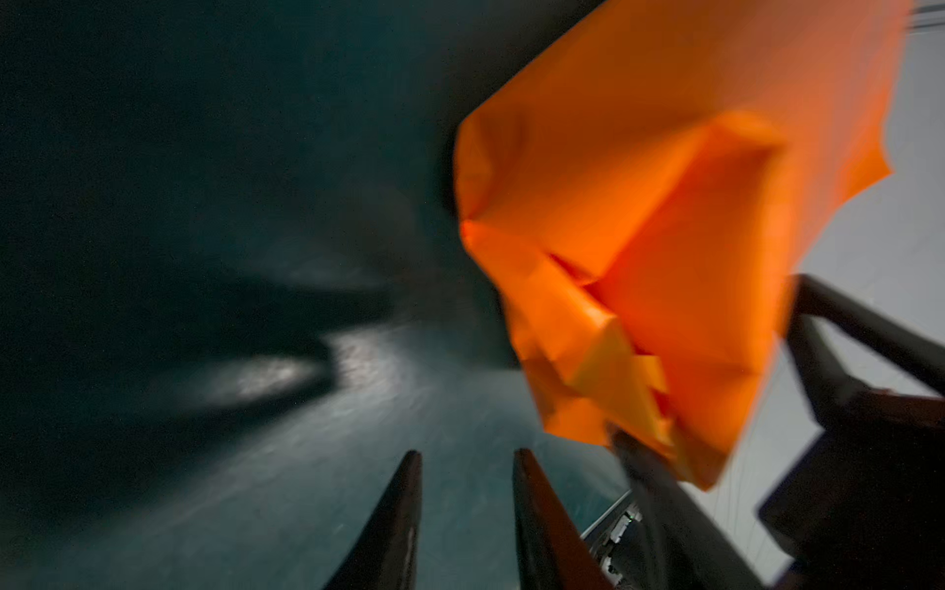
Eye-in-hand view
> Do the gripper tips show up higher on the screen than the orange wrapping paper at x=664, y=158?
No.
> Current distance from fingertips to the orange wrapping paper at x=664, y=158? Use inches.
Measured from the fingertips, the orange wrapping paper at x=664, y=158 is 3.6 inches away.
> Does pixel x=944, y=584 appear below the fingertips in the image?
Yes.
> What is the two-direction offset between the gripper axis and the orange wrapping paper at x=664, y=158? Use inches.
The sideways and vertical offset from the gripper's axis to the orange wrapping paper at x=664, y=158 is 1.7 inches right and 3.1 inches up.
